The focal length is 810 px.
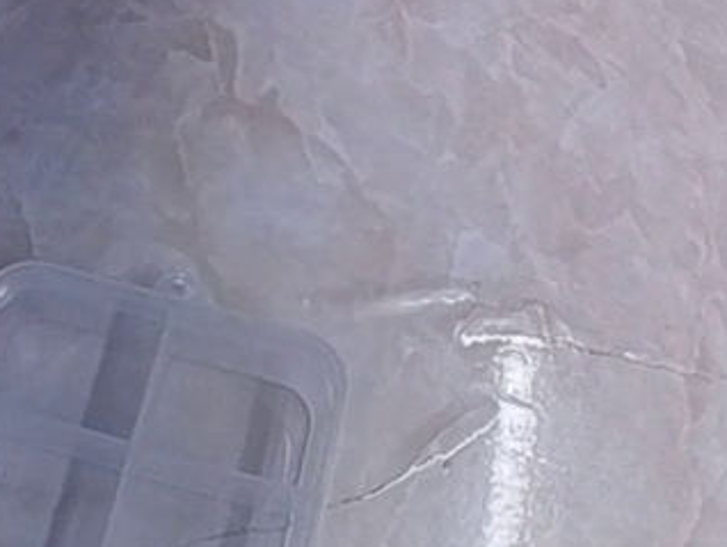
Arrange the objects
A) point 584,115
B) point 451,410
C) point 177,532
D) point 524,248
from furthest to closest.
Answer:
point 584,115, point 524,248, point 451,410, point 177,532

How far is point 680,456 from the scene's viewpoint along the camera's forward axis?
0.565 feet

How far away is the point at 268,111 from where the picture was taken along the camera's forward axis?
185 mm

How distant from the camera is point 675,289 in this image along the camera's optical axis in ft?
0.635

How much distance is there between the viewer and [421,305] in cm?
17.2

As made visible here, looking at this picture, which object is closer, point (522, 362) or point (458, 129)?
point (522, 362)

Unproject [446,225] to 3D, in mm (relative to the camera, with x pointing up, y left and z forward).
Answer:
(11, -19, 183)

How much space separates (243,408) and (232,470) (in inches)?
0.49

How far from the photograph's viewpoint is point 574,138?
20.7 centimetres

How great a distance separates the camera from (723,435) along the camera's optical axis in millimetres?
178

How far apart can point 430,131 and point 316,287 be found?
5.3 centimetres

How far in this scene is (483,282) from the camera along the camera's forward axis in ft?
0.587

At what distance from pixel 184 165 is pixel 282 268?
3.2 cm

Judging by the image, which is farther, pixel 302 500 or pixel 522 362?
pixel 522 362

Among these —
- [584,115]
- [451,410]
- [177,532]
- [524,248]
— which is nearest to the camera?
[177,532]

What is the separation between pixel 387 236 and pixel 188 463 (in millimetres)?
66

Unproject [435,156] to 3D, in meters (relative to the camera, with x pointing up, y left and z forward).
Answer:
(0.028, -0.017, 0.192)

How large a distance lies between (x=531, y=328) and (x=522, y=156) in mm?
47

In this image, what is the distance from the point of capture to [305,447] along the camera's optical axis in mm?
151

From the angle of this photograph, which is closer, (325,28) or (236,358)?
(236,358)

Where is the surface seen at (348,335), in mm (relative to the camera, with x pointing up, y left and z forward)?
(-12, 3, 164)

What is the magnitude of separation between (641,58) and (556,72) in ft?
0.115

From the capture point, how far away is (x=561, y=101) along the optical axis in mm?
213
